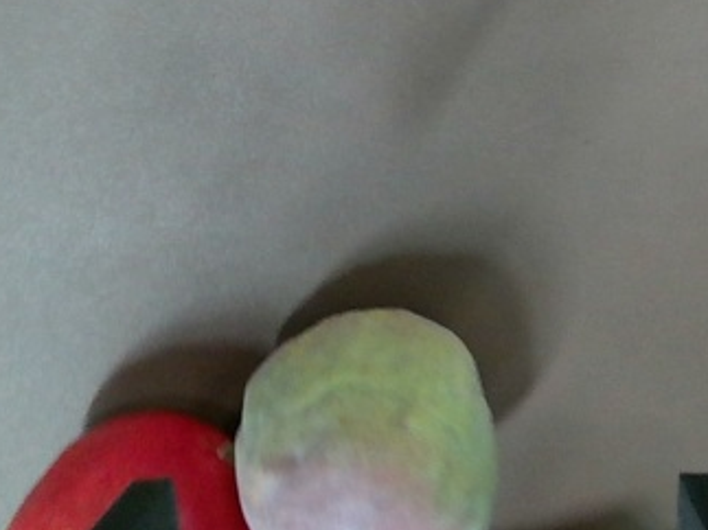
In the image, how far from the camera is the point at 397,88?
8.79 inches

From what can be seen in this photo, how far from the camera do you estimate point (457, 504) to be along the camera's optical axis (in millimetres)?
225

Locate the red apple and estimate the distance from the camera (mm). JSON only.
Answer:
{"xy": [108, 463], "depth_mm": 248}

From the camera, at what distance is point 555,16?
21.0 cm

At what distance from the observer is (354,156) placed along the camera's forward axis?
23.4cm

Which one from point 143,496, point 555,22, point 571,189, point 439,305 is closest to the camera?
point 143,496

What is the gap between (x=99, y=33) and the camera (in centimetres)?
22.3

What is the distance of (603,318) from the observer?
25.5 cm

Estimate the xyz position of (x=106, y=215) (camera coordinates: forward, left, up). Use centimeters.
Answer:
(24.9, 6.8, 1.4)

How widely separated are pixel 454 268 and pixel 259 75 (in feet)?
0.257

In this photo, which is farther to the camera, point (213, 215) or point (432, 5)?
point (213, 215)

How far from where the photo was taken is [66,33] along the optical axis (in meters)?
0.223

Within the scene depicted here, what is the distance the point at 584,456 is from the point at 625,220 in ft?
0.293

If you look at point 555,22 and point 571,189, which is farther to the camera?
point 571,189

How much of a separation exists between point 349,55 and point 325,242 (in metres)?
0.056

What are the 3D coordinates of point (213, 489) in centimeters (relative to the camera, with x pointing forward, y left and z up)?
(25.0, 3.8, -6.2)

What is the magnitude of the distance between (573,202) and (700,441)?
0.102 metres

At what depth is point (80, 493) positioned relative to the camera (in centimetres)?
24.4
